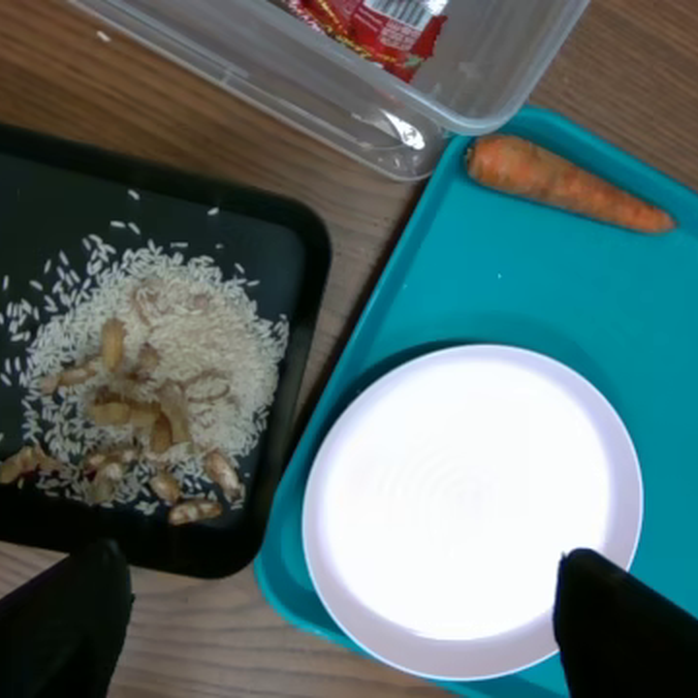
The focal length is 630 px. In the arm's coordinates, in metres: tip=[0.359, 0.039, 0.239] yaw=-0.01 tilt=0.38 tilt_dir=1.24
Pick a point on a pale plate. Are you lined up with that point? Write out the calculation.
Pale plate: at (474, 477)
Spot straight below the gripper: (284, 373)
Offset right in the image ≈ 0.105 m
Offset up in the image ≈ -0.058 m
Image right, in the arm's axes = (cos(yaw), sin(yaw)) = (cos(-0.01), sin(-0.01)) = (1.000, -0.010)
Image up, in the arm's axes = (-sin(yaw), cos(yaw)) = (0.010, 1.000)
Move = offset right × image right + offset up × image up = 0.105 × (1.000, -0.010) + (-0.058) × (0.010, 1.000) = (0.104, -0.059) m
New position = tip + move = (0.359, 0.039) + (0.104, -0.059) = (0.463, -0.020) m
Distance to move = √(0.104² + (-0.059)²) = 0.120 m
Lined up (within 0.02 m)? 0.120 ≥ 0.02, so no
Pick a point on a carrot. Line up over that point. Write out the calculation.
Carrot: at (518, 167)
Spot straight below the gripper: (284, 373)
Offset right in the image ≈ 0.113 m
Offset up in the image ≈ 0.105 m
Image right, in the arm's axes = (cos(yaw), sin(yaw)) = (cos(-0.01), sin(-0.01)) = (1.000, -0.010)
Image up, in the arm's axes = (-sin(yaw), cos(yaw)) = (0.010, 1.000)
Move = offset right × image right + offset up × image up = 0.113 × (1.000, -0.010) + 0.105 × (0.010, 1.000) = (0.114, 0.104) m
New position = tip + move = (0.359, 0.039) + (0.114, 0.104) = (0.473, 0.143) m
Distance to move = √(0.114² + 0.104²) = 0.154 m
Already lined up (within 0.02 m)? 0.154 ≥ 0.02, so no
